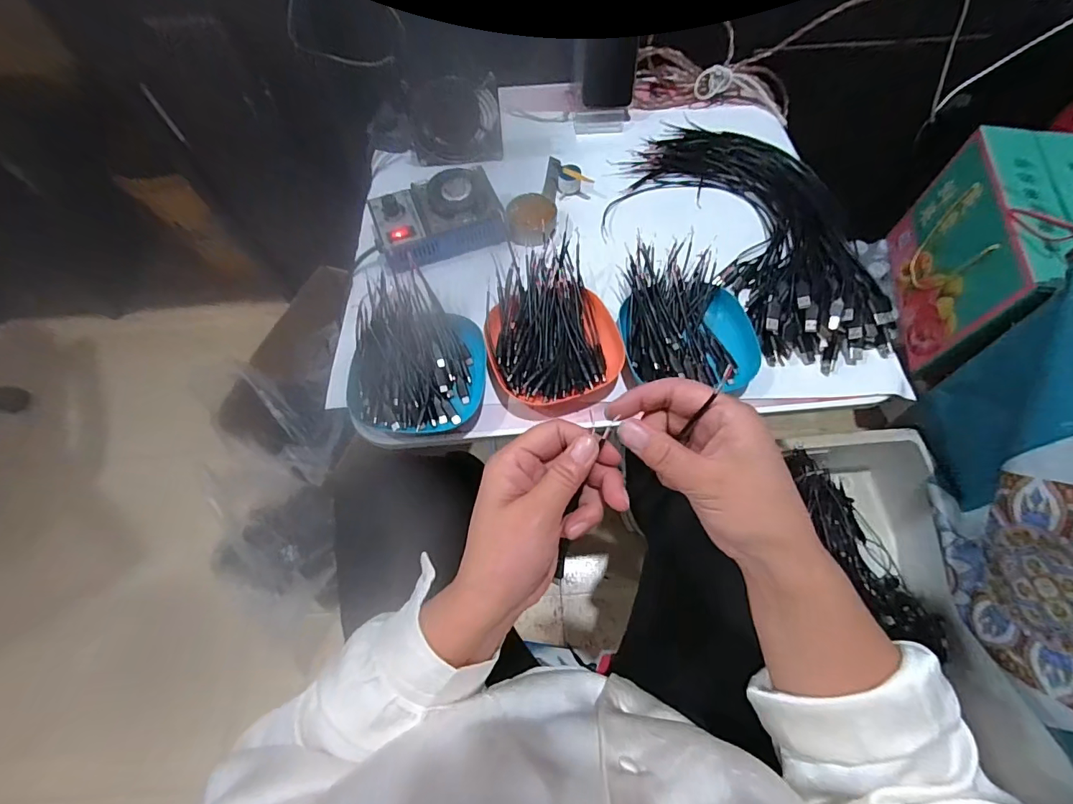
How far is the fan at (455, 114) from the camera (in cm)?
63.6
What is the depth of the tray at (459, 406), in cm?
50.4
